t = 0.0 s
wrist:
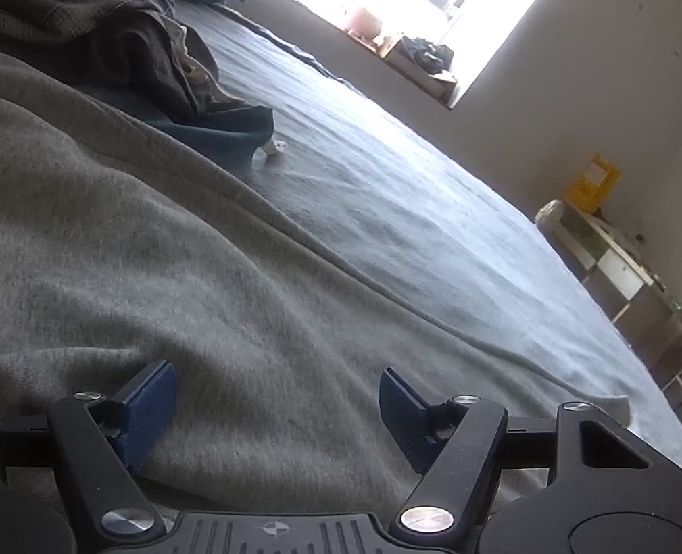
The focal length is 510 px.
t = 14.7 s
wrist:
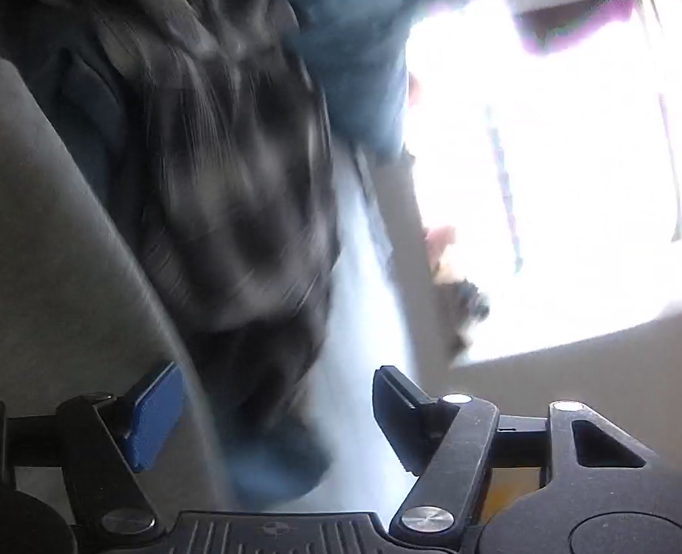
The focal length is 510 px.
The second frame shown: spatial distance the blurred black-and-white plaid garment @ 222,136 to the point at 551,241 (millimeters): 2449
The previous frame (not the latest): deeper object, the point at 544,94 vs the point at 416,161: point at 544,94
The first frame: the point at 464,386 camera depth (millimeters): 334
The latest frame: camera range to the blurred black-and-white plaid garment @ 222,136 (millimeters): 210
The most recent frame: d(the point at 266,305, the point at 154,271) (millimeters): 65
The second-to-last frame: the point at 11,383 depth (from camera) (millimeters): 105
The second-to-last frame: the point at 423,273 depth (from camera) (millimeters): 485
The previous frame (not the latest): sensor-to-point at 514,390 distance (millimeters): 376
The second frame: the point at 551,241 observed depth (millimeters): 2391
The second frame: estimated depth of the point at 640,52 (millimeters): 1950
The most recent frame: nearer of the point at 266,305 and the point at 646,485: point at 646,485
